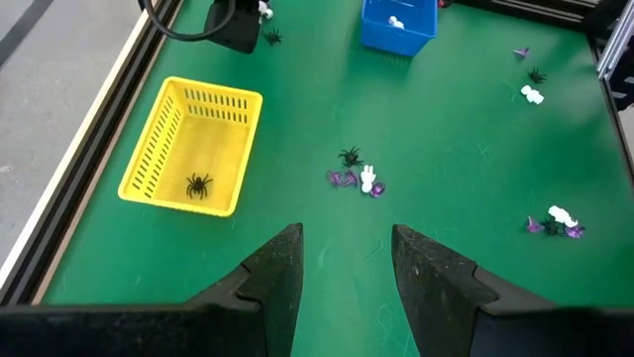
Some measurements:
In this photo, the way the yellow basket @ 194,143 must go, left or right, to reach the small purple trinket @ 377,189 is right.
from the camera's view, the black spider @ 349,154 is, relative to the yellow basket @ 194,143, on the right.
